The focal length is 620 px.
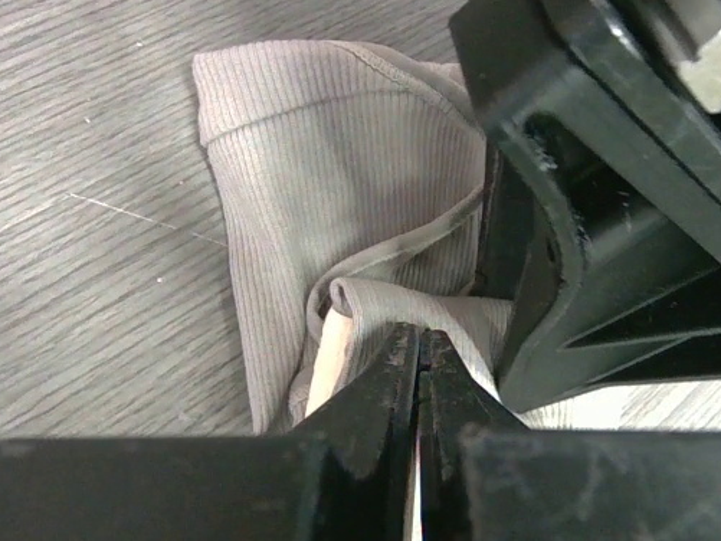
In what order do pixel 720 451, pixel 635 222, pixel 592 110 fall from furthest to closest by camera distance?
1. pixel 635 222
2. pixel 592 110
3. pixel 720 451

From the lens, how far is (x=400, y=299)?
152mm

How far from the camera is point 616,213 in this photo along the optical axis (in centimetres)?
9.6

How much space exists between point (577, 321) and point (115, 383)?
113 mm

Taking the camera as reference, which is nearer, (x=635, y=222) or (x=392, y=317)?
(x=635, y=222)

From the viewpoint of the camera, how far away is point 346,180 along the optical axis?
165mm

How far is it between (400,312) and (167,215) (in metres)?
0.066

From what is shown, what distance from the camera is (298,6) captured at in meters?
0.177

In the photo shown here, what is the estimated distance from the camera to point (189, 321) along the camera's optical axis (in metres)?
0.167

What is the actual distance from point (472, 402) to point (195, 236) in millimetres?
99

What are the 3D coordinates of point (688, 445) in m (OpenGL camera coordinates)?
(0.018, -0.010, -0.032)

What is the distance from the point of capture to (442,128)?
0.540 ft

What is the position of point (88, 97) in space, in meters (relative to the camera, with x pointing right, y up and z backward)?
(-0.067, 0.043, -0.162)

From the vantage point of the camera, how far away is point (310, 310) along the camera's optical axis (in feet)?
0.531

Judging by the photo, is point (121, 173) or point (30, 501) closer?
point (30, 501)

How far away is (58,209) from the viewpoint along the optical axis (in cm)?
15.9

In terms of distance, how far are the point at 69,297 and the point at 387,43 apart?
11.1 cm

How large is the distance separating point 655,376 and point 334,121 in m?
0.101

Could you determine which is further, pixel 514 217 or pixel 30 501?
pixel 514 217

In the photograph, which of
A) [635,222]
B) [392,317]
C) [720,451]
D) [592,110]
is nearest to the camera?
[720,451]

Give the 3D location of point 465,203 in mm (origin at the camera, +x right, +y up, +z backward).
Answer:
(29, 18, -168)

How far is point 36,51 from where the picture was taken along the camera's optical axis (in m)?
0.159

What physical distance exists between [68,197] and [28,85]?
2.8 cm
